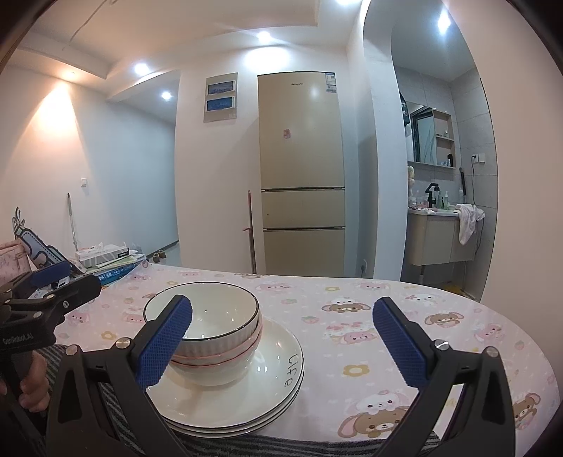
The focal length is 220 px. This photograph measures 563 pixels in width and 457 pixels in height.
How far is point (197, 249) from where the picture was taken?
1.949 m

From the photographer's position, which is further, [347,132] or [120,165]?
[120,165]

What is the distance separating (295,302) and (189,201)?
68.68 inches

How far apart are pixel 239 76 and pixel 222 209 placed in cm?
130.0

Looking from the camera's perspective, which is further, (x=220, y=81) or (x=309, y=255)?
(x=220, y=81)

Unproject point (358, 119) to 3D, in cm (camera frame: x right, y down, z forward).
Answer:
(66.8, -99.1, 158.5)

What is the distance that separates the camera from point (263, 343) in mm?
271

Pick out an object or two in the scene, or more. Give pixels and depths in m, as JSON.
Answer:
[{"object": "plates", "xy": [246, 397], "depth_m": 0.182}, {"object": "bowls", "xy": [218, 316], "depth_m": 0.218}]

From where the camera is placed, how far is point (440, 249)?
1.352 meters

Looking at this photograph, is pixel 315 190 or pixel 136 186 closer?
pixel 315 190

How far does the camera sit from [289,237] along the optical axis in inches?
53.17

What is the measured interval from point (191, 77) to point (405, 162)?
211.1cm

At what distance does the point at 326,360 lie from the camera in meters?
0.259

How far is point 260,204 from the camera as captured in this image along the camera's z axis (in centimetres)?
161.5

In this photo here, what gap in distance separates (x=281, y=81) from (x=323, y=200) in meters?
0.838

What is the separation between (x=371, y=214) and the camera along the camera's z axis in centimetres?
149.2

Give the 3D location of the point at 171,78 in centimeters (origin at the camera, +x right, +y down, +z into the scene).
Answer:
(-123.7, -178.2, 174.1)

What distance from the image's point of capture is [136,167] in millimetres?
2574
